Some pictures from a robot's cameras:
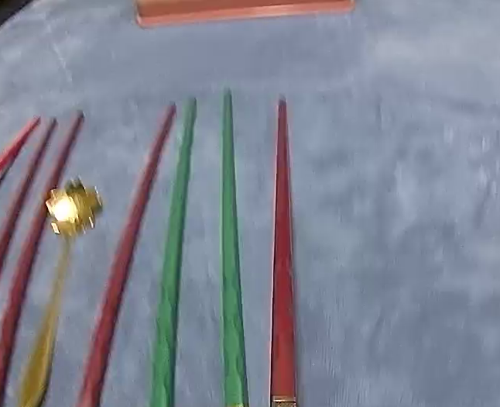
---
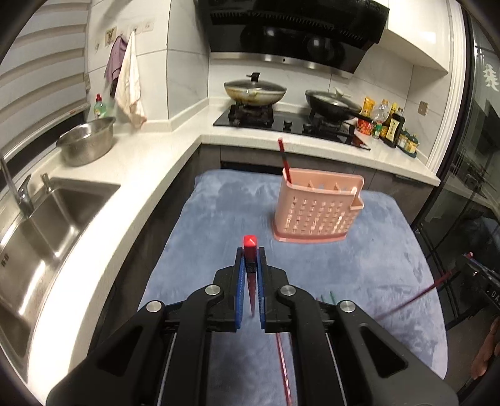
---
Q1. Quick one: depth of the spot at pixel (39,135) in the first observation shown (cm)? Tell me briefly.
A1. Close to 30.3 centimeters.

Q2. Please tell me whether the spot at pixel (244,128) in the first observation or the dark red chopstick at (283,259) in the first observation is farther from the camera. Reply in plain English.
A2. The spot at pixel (244,128) in the first observation, I'd say.

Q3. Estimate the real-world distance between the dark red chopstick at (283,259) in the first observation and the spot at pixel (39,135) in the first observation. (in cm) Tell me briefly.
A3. Somewhere around 20.2 centimeters.

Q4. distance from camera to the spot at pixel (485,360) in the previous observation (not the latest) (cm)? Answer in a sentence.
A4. That's 15.7 centimeters.

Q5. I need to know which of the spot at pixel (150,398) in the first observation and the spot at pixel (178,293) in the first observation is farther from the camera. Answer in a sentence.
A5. The spot at pixel (178,293) in the first observation is deeper.

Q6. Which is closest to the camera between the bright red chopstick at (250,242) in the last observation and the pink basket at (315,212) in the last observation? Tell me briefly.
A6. The bright red chopstick, I think.

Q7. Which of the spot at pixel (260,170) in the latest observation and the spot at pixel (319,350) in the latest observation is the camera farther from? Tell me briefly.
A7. The spot at pixel (260,170) in the latest observation.

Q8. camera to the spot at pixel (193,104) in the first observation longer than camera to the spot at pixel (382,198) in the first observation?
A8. yes

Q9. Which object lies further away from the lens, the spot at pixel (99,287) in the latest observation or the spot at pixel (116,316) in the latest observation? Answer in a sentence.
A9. The spot at pixel (116,316) in the latest observation is more distant.

